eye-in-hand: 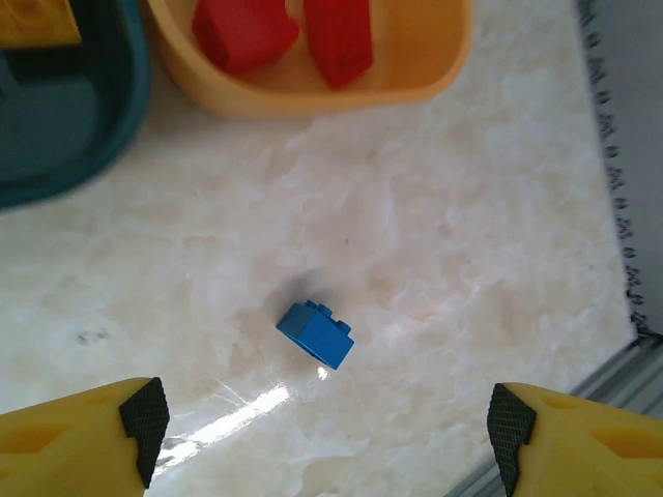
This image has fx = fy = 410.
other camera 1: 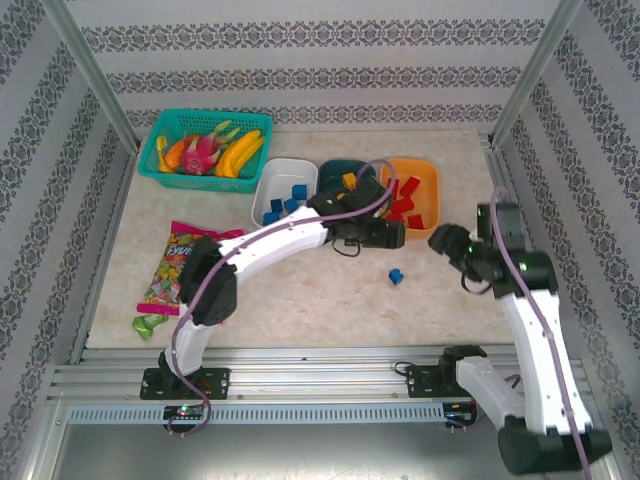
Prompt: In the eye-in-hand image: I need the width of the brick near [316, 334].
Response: Around 2.4 cm across.

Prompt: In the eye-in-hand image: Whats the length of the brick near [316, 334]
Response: My estimate is 4.2 cm.

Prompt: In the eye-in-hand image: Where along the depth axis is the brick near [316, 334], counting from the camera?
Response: About 21.9 cm from the camera.

